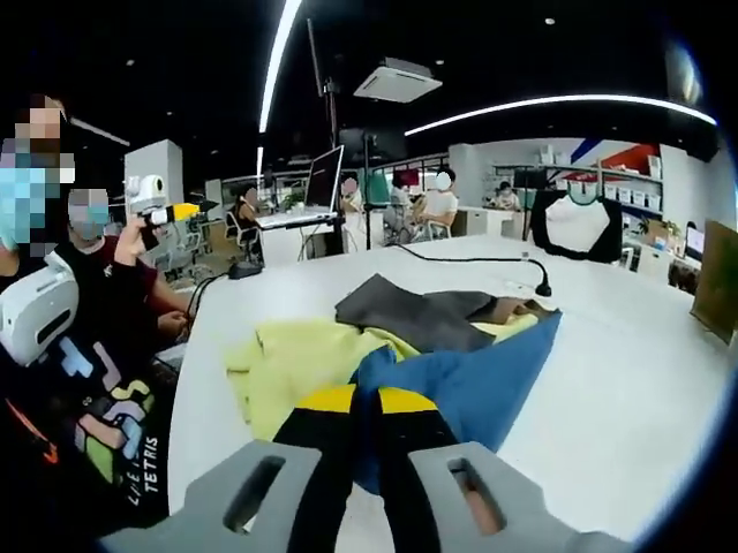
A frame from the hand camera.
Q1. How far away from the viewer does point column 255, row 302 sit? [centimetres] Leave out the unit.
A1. 42.2

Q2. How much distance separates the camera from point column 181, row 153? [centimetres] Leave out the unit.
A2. 343.0

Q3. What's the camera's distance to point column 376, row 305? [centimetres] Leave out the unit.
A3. 33.1

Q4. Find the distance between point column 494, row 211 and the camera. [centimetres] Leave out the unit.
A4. 313.4

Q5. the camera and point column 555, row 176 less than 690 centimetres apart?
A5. yes

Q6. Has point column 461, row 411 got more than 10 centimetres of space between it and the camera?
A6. yes

